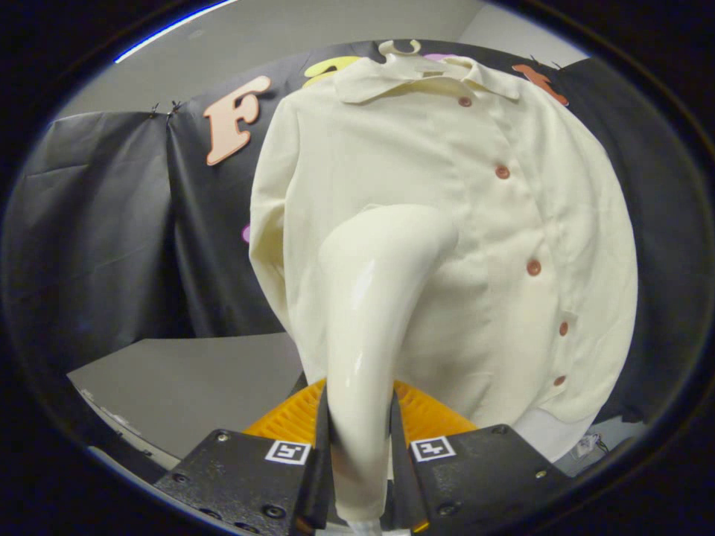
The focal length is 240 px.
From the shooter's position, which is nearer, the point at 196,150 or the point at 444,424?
the point at 444,424

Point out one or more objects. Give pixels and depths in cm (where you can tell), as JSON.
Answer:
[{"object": "pale hanger", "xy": [398, 59]}, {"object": "grey desk", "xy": [192, 387]}, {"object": "cream button-up shirt", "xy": [416, 150], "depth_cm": 18.6}, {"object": "garment steamer", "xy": [372, 312], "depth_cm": 11.8}]

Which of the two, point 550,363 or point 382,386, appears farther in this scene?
point 550,363

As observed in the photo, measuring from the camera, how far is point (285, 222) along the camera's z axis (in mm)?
202

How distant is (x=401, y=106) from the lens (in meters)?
0.184

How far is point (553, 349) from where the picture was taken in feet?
0.551

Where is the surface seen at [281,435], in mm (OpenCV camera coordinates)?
(-32, 78, 73)

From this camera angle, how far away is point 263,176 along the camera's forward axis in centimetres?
20.7

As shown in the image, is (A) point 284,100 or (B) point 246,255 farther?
(B) point 246,255

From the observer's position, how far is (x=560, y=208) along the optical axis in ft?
0.564

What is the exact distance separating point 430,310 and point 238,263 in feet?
1.905

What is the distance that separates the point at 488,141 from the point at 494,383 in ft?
0.854

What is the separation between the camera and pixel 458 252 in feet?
0.602

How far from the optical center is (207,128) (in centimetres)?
53.9

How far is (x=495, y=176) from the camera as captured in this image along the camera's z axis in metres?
0.177

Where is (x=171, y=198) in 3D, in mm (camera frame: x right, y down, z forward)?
(-561, -249, 551)

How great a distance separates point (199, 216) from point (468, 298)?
28.25 inches

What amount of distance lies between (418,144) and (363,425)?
0.237 metres
